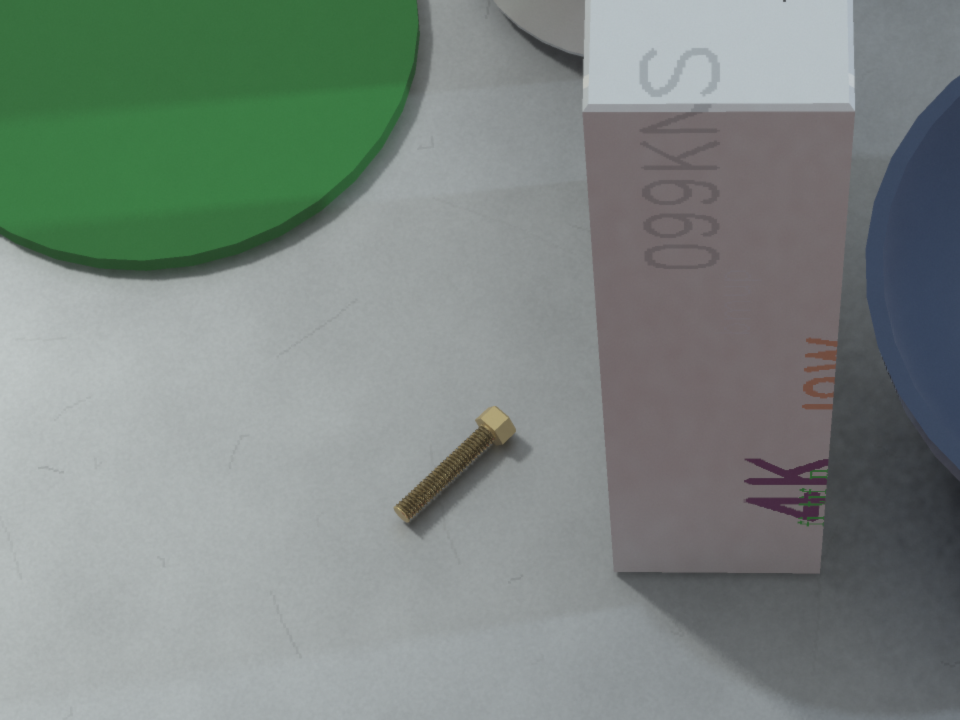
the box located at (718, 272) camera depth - 18.2 in.
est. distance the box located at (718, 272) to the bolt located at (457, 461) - 4.6 in.
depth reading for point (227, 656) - 22.1 in.
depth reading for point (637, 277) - 18.3 in.
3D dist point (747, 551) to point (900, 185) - 2.7 in.
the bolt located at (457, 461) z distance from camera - 22.4 in.
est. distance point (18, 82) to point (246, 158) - 1.9 in.
